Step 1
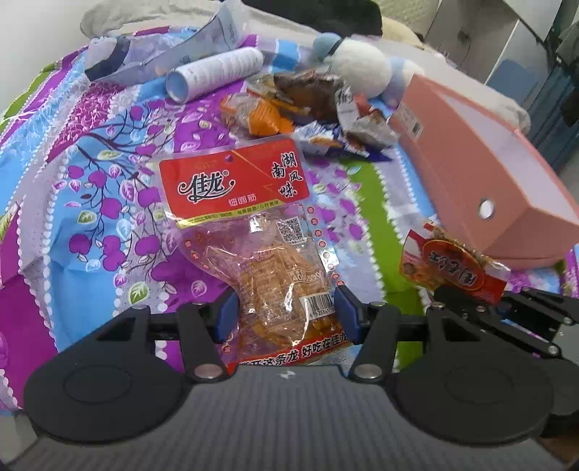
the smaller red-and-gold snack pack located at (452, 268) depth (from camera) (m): 0.167
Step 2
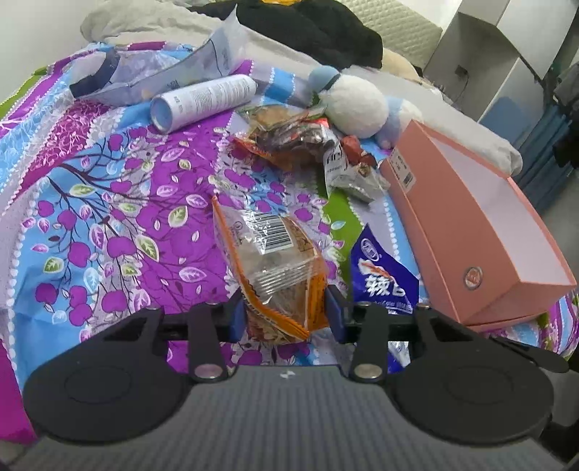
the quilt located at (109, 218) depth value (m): 0.204
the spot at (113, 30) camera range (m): 0.515
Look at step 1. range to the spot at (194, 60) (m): 0.352
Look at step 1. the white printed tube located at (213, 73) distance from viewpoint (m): 0.352
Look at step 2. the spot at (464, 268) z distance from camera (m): 0.250
